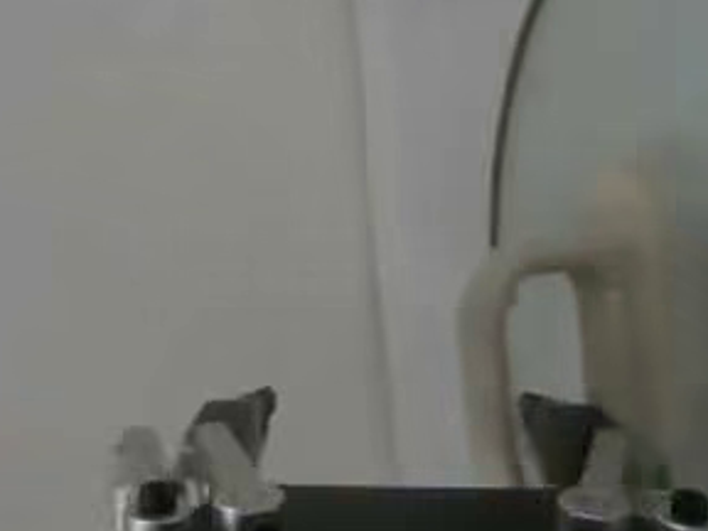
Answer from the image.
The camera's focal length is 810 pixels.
camera range to the spot at (224,70): 539mm.
camera range to the spot at (347,399): 568mm.
camera range to the spot at (30,47): 513mm.
